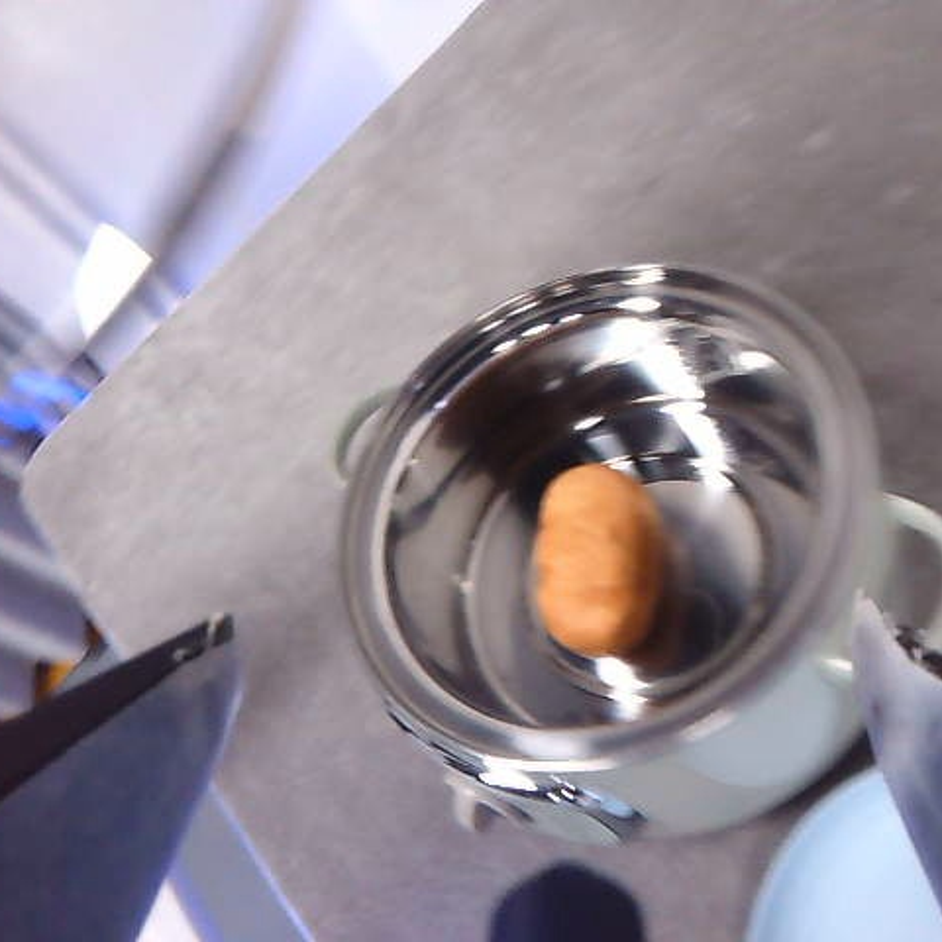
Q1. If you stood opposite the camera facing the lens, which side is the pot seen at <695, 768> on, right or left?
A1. left

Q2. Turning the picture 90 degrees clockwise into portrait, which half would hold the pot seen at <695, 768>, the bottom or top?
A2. bottom

